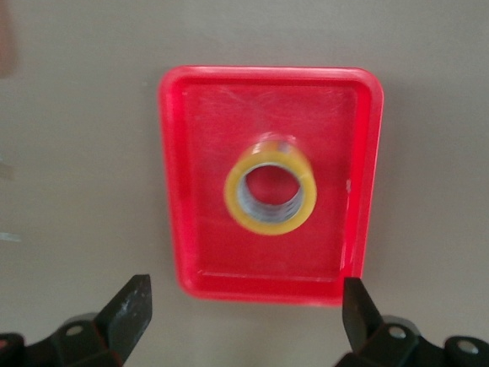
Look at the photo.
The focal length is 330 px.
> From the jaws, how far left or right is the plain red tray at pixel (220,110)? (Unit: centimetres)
left 5.3
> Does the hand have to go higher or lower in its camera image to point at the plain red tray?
up
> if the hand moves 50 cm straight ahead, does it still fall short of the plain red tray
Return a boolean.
False
